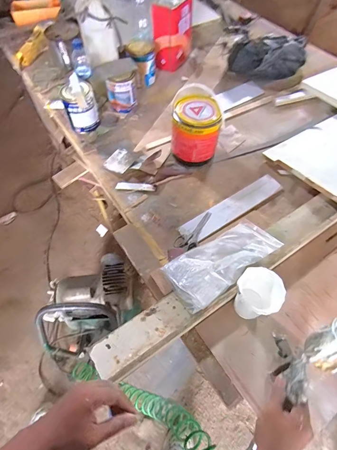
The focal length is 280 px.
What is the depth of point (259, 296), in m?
0.571
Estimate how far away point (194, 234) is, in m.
0.770
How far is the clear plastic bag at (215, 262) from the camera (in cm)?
69.2
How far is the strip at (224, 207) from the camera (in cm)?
82.3
